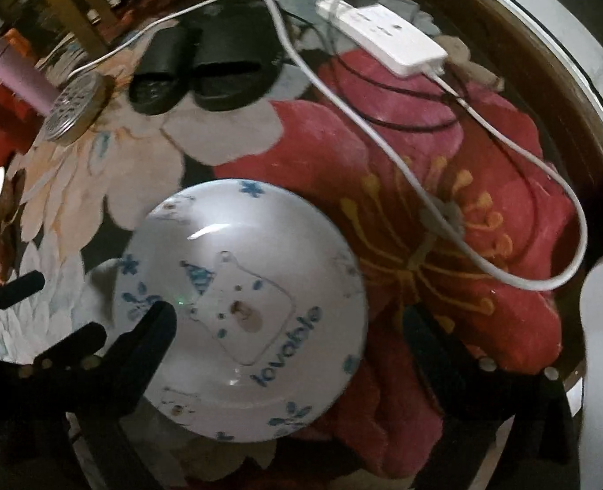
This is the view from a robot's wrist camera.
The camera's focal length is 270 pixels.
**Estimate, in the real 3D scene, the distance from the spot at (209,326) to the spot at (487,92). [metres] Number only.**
0.412

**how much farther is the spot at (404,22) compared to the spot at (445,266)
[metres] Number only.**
0.037

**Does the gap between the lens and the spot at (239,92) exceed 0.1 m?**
yes

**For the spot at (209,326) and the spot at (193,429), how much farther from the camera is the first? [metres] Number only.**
0.045

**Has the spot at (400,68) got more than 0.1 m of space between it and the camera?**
yes

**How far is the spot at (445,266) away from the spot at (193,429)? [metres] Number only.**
0.235

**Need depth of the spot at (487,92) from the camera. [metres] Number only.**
0.250

